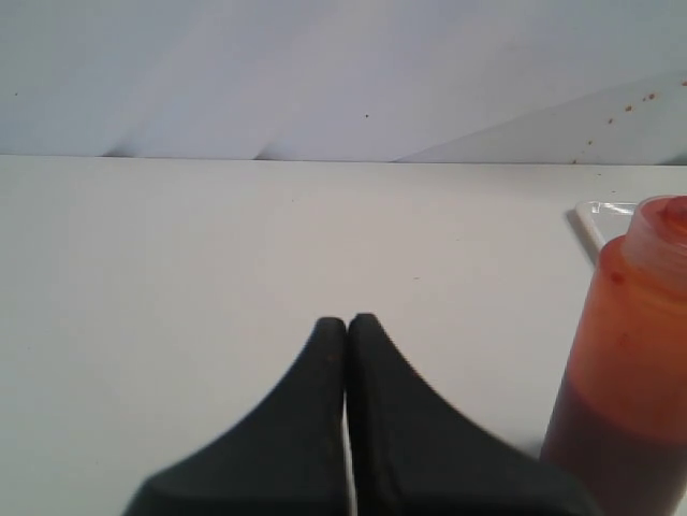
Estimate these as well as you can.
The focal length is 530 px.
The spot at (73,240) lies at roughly 52.3 cm from the camera.
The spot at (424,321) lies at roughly 44.1 cm from the camera.
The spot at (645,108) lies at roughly 70.3 cm from the camera.
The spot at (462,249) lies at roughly 53.9 cm from the camera.
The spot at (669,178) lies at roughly 71.6 cm from the camera.
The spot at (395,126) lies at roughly 67.9 cm from the camera.
